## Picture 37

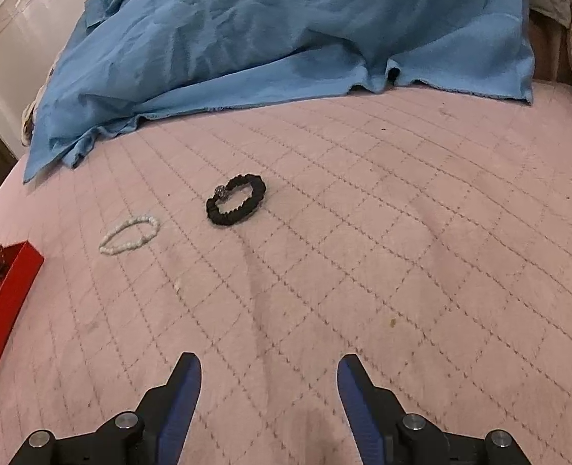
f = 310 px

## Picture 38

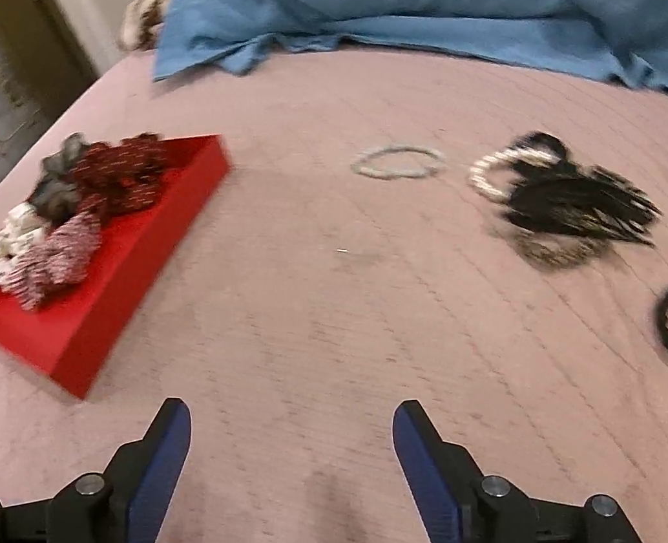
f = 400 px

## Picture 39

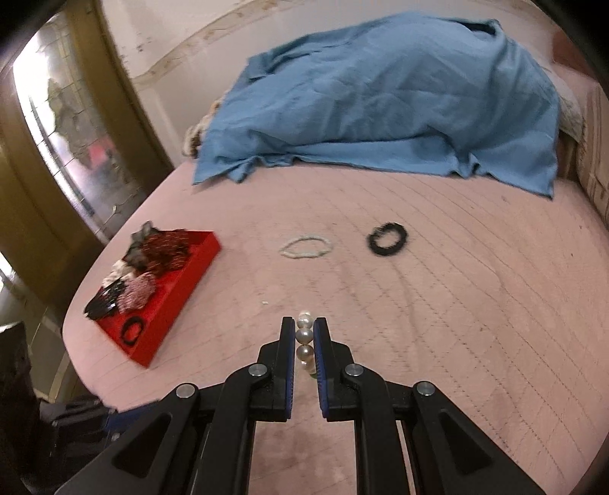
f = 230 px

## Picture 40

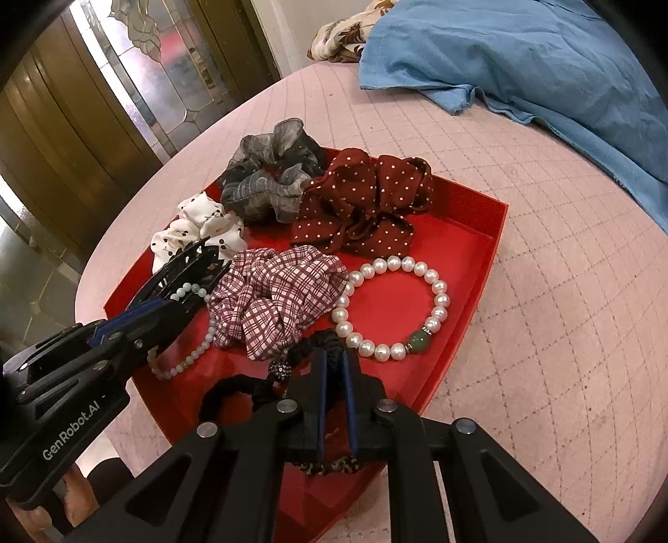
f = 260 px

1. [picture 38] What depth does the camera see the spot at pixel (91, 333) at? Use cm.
21.2 centimeters
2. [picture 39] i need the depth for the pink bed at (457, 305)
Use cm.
21.7 centimeters
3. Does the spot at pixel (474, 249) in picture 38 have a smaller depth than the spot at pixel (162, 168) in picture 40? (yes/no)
Yes
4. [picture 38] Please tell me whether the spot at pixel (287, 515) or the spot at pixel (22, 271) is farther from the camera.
The spot at pixel (22, 271)
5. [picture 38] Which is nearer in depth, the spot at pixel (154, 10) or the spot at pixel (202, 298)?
The spot at pixel (202, 298)
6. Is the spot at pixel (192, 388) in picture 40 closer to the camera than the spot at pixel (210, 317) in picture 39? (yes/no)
Yes
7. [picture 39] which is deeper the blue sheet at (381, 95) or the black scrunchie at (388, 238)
The blue sheet
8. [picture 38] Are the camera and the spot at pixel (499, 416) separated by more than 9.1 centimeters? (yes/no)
Yes
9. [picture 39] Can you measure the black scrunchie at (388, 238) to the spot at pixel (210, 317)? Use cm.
26.6 centimeters
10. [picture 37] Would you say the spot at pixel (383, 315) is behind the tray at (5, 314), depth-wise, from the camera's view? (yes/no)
No
